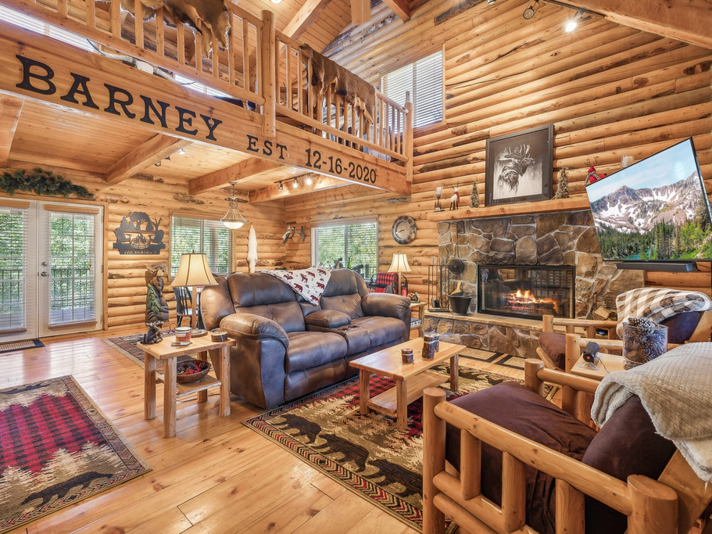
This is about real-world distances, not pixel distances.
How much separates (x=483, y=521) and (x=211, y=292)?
2728 mm

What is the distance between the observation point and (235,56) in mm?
5790

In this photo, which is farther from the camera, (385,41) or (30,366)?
(385,41)

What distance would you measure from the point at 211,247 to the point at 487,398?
6682 mm

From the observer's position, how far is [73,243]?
5359mm

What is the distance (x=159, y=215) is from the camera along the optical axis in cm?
623

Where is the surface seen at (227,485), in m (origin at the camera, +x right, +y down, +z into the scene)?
(-0.68, 1.16, 1.78)

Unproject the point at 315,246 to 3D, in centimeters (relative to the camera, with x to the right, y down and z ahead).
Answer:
(-91, -46, 753)

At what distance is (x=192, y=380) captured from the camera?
2495mm

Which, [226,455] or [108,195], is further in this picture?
[108,195]

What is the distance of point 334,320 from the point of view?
337cm

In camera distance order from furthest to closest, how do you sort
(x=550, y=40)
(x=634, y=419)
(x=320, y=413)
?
1. (x=550, y=40)
2. (x=320, y=413)
3. (x=634, y=419)

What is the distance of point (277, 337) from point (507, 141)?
13.0ft

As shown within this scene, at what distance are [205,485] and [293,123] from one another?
3509mm

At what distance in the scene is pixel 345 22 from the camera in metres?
6.50

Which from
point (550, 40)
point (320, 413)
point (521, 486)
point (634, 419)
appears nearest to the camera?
point (634, 419)

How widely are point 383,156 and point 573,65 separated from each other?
9.27ft

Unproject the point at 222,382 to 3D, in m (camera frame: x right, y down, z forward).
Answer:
(-1.01, 0.88, 2.53)

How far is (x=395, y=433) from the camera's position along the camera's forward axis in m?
2.25

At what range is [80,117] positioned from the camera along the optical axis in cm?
379

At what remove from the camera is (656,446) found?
752 millimetres

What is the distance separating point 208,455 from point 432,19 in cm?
654

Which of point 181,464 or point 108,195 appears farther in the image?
point 108,195
